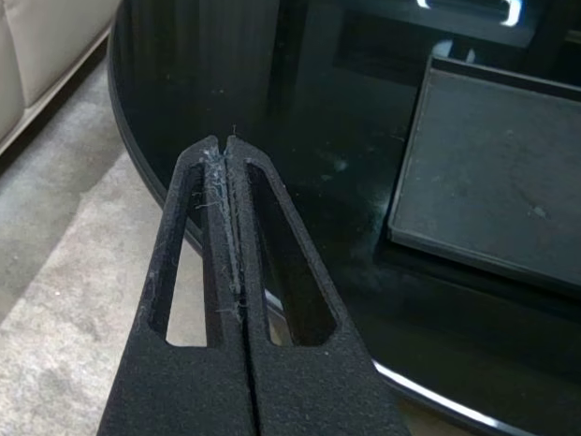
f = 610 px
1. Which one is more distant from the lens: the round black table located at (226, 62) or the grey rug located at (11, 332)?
The more distant is the grey rug.
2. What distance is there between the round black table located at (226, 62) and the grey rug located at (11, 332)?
That's roughly 21.9 inches.
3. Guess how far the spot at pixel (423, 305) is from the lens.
It's about 18.5 inches away.
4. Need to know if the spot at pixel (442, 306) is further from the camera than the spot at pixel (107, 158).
No.
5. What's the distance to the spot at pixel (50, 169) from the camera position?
I'd estimate 44.1 inches.
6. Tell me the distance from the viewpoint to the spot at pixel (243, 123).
Around 22.9 inches.
